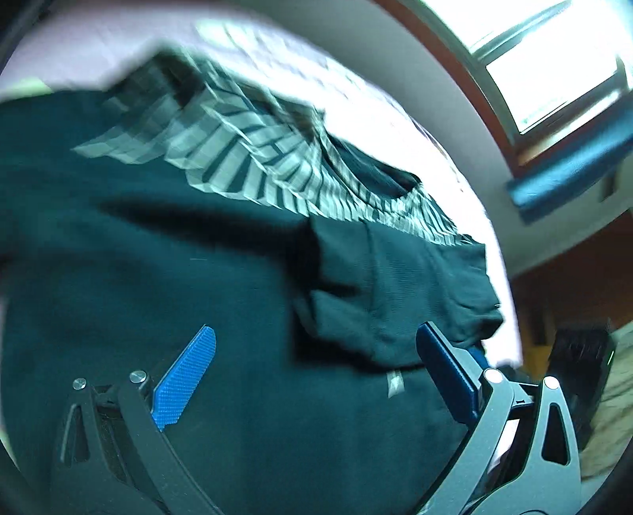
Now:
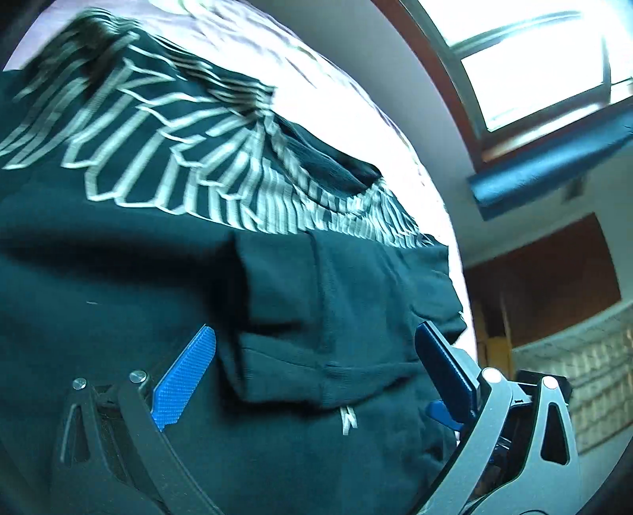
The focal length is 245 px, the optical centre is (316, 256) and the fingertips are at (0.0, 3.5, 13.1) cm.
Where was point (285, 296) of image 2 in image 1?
[347, 265]
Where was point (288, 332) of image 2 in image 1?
[347, 295]
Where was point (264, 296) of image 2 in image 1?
[331, 262]
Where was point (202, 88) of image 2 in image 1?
[267, 110]
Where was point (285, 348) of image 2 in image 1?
[345, 305]
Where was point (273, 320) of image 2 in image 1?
[338, 281]
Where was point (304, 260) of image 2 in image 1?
[360, 241]
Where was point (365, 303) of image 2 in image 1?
[410, 284]
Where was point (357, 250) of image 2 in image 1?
[402, 240]
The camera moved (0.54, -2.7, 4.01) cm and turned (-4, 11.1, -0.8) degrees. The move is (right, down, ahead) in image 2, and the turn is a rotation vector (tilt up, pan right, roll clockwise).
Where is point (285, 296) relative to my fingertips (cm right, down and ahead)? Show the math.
Match in image 1: (347, 265)
Lens distortion: small
Corrected for the turn = (347, 265) rotated by (4, -11.1, 0.8) degrees = (299, 248)
Disparity in y = 248 - 296 = -48 px
Pixels from centre = 248 - 256 = -8 px
Depth = (focal length * move down - pixels from centre * move ahead) / disparity = (245 * (-2.7) - (-8) * 4.01) / (-48) = (-661.5 - (-32.08)) / (-48) = -629.42 / (-48) = 13.1 cm
Right of the camera = (x - centre x) * depth / focal length = (285 - 316) * 13.1 / 245 = -1.7 cm
Down from the camera = (y - centre y) * depth / focal length = (296 - 256) * 13.1 / 245 = 2.1 cm
From the fingertips = (right, down, depth) - fingertips = (-1.7, 2.1, 13.1) - (0.0, 3.5, 13.1) = (-1.7, -1.4, 0.0) cm
Would closing now pinch that exact spot? maybe
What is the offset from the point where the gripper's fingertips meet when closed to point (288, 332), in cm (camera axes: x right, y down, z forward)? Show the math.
Match in image 1: (347, 295)
Lens distortion: small
Corrected for the turn = (347, 295) rotated by (4, -11.1, 0.8) degrees = (299, 278)
Disparity in y = 278 - 332 = -54 px
Pixels from centre = 278 - 256 = 22 px
Depth = (focal length * move down - pixels from centre * move ahead) / disparity = (245 * (-2.7) - 22 * 4.01) / (-54) = (-661.5 - 88.22) / (-54) = -749.72 / (-54) = 13.9 cm
Right of the camera ≈ -1.6 cm
Down from the camera ≈ 4.5 cm
From the fingertips = (right, down, depth) - fingertips = (-1.6, 4.5, 13.9) - (0.0, 3.5, 13.1) = (-1.6, 1.0, 0.8) cm
Would closing now pinch that exact spot? maybe
